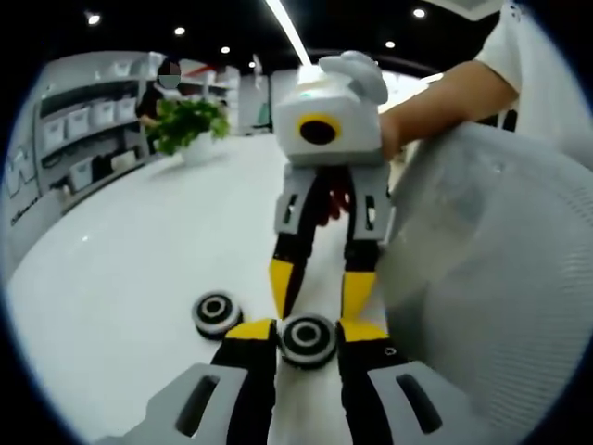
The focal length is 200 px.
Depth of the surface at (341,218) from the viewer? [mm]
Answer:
Depth: 298 millimeters.
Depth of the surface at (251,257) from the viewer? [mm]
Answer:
Depth: 220 millimeters.
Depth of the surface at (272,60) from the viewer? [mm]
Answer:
Depth: 3671 millimeters.
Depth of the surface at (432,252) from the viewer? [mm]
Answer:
Depth: 180 millimeters.
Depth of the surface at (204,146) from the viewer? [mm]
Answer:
Depth: 671 millimeters.
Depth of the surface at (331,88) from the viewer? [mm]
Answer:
Depth: 95 millimeters.
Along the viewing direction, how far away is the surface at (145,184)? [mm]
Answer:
I'd estimate 531 millimeters.
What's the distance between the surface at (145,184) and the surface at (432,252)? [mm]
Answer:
The distance is about 810 millimeters.
